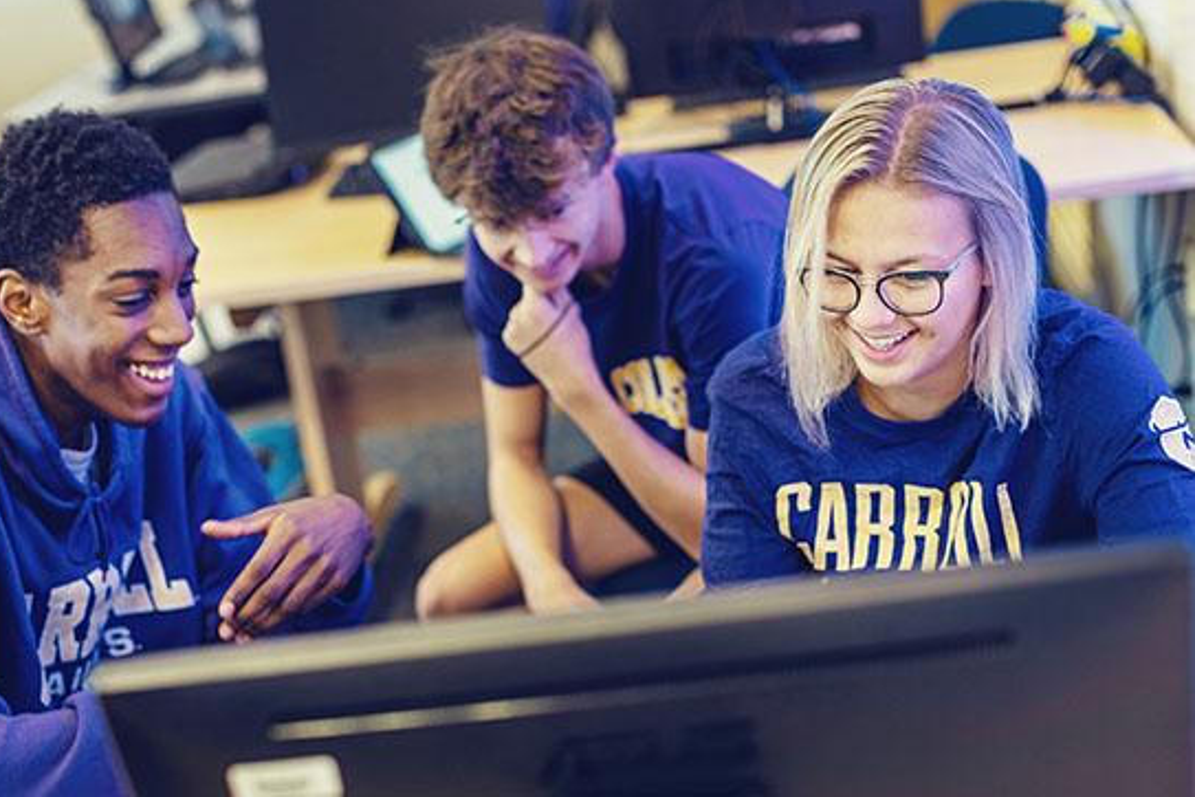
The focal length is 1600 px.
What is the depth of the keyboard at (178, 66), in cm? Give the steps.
Endpoints: (139, 82), (205, 55)
Actual span ≈ 19.6 cm
Span in pixels = √((205 − 139)² + (82 − 55)²) = 71 px
Depth = focal length × actual span / span in pixels = 1600 × 19.6 / 71 = 441.7 cm
